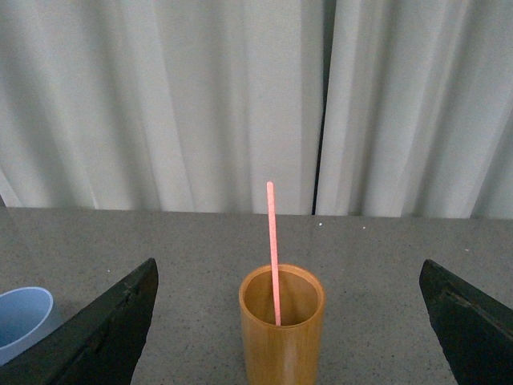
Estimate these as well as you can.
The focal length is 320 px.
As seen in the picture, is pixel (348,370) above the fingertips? no
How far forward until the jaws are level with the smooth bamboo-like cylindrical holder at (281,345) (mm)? 97
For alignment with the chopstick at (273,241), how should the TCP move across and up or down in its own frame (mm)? right: 8 / down: 125
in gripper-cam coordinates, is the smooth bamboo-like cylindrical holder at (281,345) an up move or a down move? down
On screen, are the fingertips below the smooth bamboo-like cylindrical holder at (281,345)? no
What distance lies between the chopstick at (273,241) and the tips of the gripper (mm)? 214
